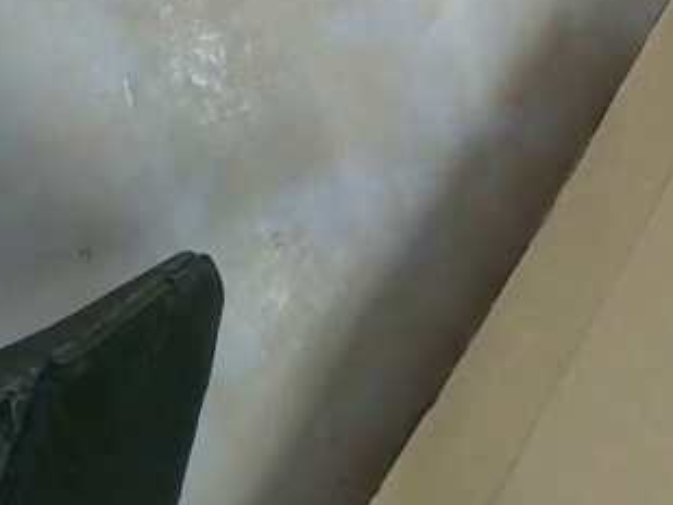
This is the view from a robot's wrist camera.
1. Estimate the distance that separates the surface at <589, 497> and the surface at <434, 14>. No need to be exact. Don't use digits.
Thirteen centimetres.
2. If I drew a straight line from the surface at <81, 70> to the surface at <325, 425>, how long would it be? No need to be exact. Don't use digits.
Eight centimetres.
3. distance from the surface at <421, 201> to the surface at <519, 495>? No need to be exact. Don't use digits.
Eight centimetres.
4. Compute the depth of the surface at <312, 368> in camera coordinates. No need to be exact. Don't use digits.
Nineteen centimetres.
5. 11 centimetres: is the surface at <421, 201> farther than that from the camera?
Yes.
6. Depth of the surface at <434, 14> from the viewer? No need to be exact. Don't use digits.
Eighteen centimetres.
